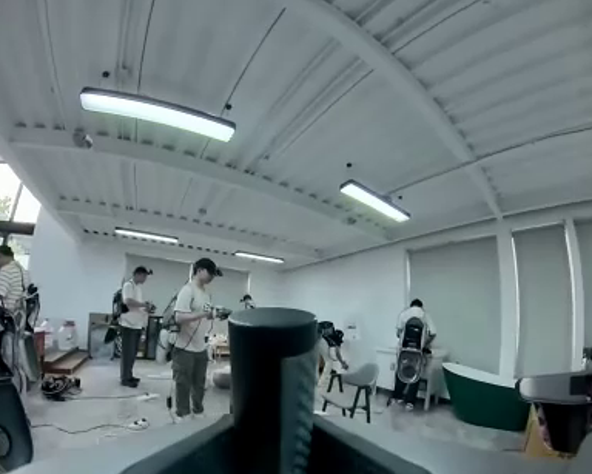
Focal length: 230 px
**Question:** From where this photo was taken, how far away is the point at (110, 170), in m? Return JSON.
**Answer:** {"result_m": 2.617}

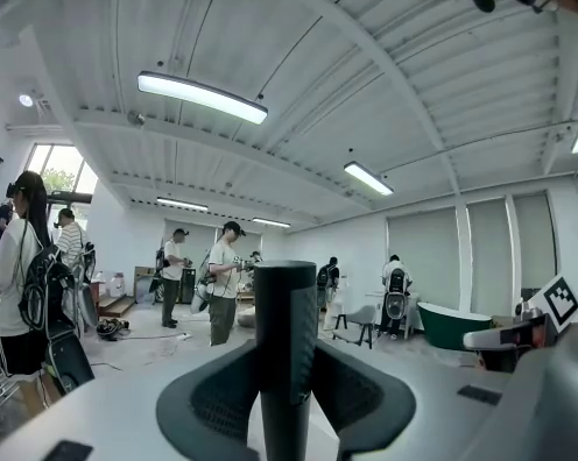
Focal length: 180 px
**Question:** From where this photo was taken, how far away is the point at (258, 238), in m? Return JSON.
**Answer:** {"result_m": 5.656}

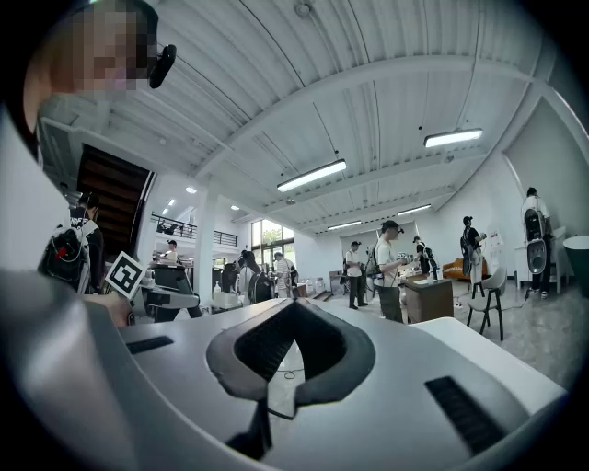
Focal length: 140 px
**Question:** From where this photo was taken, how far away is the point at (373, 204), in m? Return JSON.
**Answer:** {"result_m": 4.062}

